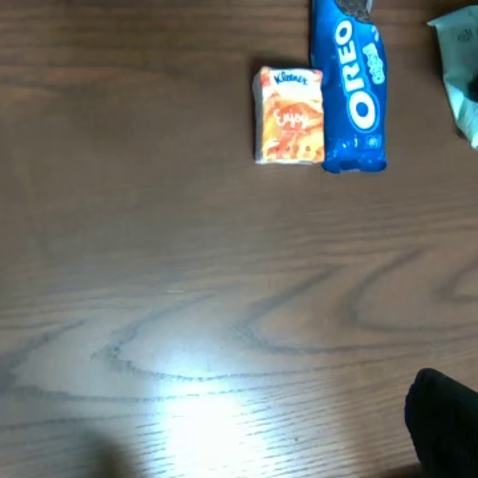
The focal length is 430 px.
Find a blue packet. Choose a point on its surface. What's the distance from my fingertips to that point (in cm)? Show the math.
Where the fingertips would meet: pixel (194, 392), depth ≈ 9.5 cm
Blue packet: pixel (348, 52), depth ≈ 33.9 cm
Forward = object depth - fingertip depth = 33.9 - 9.5 = 24.4 cm
Right of the fingertips ≈ 11.9 cm
Down from the fingertips ≈ -18.2 cm
Distance = √(forward² + right² + down²) = √(24.4² + 11.9² + (-18.2)²) = 32.7 cm
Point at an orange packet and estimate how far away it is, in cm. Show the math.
Position in the image: (286, 88)
Edges: (288, 69), (290, 162)
Size in the image = √((290 - 288)² + (162 - 69)²) = 93 px
True size ≈ 7.2 cm
Depth = focal length × true size / size in the image = 430 × 7.2 / 93 = 33.3 cm
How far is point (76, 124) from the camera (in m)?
0.344
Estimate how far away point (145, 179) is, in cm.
35.4
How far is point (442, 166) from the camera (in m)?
0.396
